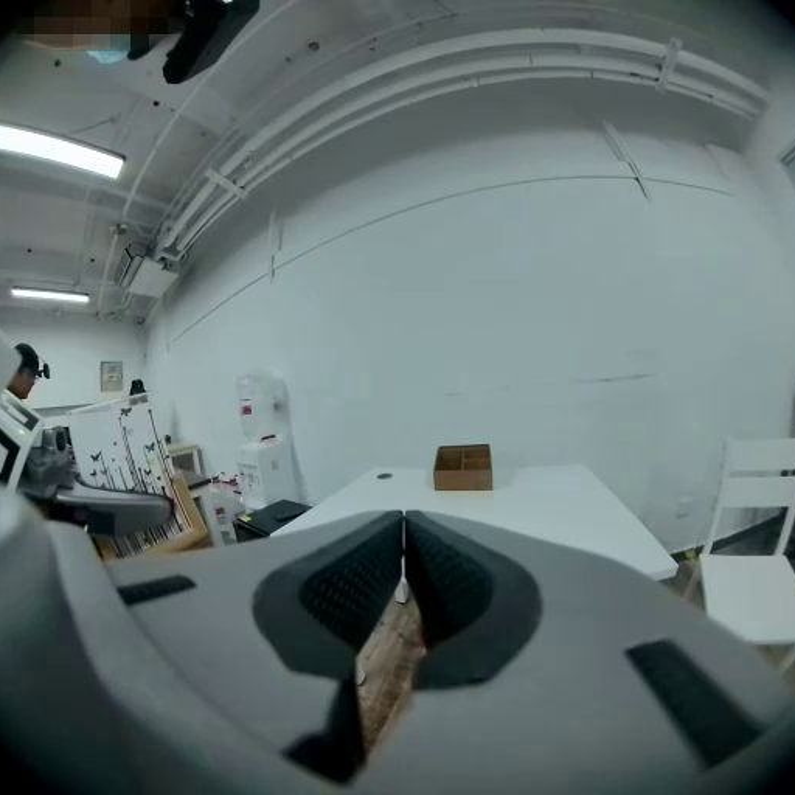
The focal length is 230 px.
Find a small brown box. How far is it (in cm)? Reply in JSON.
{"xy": [461, 468], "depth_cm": 76.7}
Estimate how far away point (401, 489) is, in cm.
82.2
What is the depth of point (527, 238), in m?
0.959
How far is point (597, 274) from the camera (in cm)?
84.7
